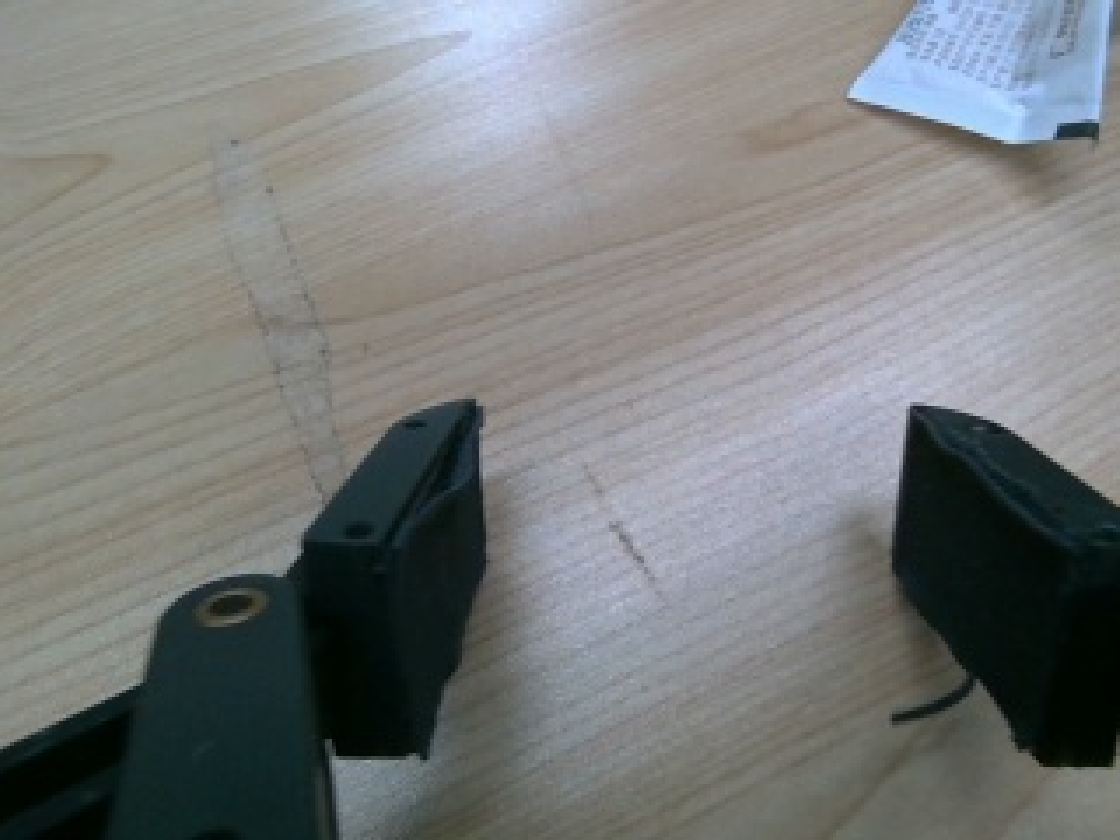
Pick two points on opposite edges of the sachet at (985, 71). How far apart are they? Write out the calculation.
Real size ~ 4.2 cm
Endpoints: (862, 71), (1104, 71)
Size in pixels = 1104 - 862 = 242 px
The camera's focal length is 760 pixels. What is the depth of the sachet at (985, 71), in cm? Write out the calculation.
Distance = focal length * real size / size in pixels = 760 * 4.2 / 242 = 13.2 cm
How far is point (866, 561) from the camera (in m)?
0.109
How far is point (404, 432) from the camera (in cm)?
8.6
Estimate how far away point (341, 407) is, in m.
0.120
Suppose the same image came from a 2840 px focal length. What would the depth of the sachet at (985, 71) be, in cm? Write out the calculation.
Distance = focal length * real size / size in pixels = 2840 * 4.2 / 242 = 49.3 cm
